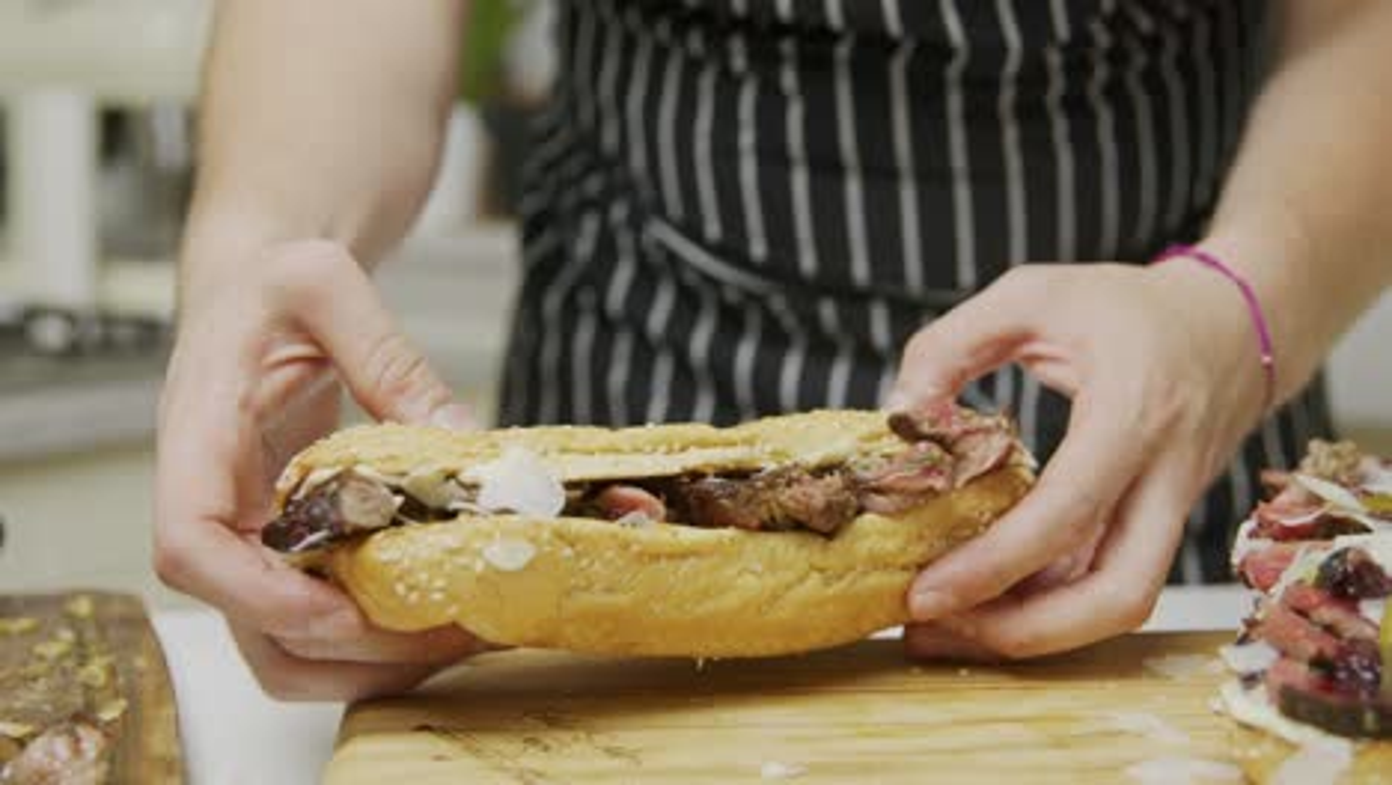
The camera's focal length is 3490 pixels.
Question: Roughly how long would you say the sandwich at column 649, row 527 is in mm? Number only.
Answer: 224

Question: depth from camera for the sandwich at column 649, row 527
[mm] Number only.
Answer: 1019

